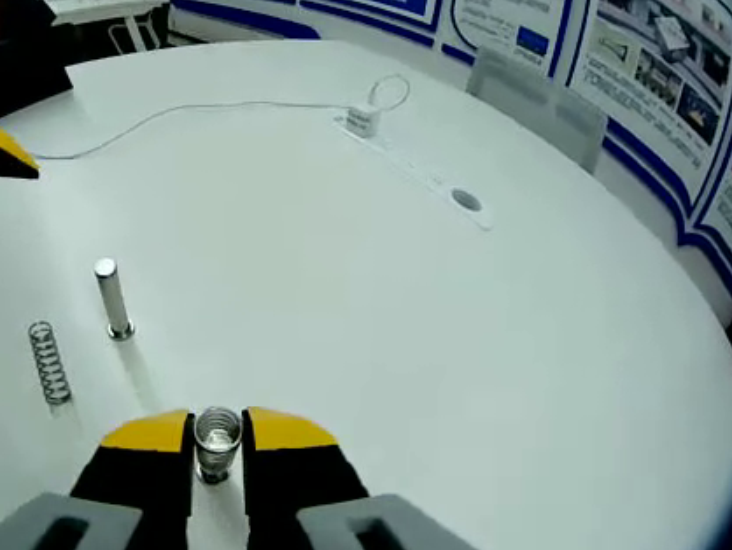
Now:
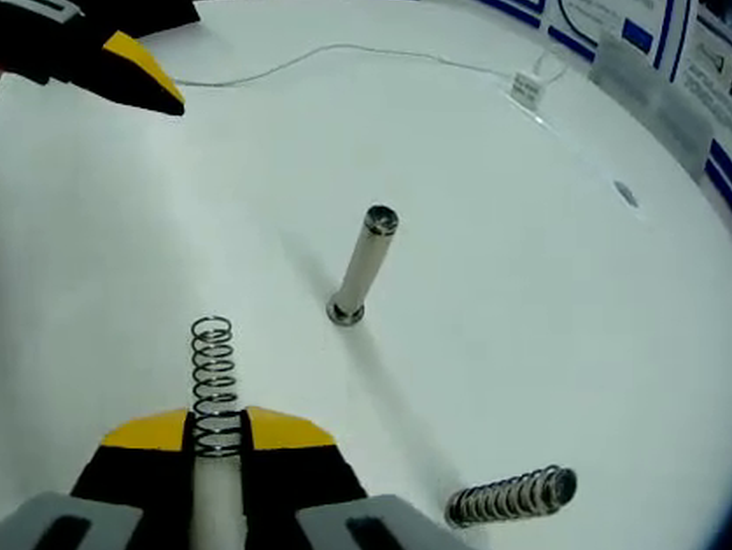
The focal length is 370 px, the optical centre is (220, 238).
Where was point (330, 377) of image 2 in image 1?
[107, 372]
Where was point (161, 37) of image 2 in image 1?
[37, 108]
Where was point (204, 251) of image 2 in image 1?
[36, 293]
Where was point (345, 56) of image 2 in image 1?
[186, 115]
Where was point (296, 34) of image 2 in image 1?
[150, 96]
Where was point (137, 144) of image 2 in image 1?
[2, 214]
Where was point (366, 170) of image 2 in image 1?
[165, 221]
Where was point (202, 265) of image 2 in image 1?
[34, 302]
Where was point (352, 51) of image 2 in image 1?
[195, 108]
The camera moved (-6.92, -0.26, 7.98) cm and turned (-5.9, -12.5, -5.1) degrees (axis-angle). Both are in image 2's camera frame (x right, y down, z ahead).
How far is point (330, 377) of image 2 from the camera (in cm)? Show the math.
Match in image 1: (107, 372)
Lens distortion: too large to triangulate
Depth ≈ 13.5 cm
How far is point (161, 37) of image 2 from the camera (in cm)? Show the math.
Match in image 1: (37, 108)
Lens distortion: too large to triangulate
Depth ≈ 43.3 cm
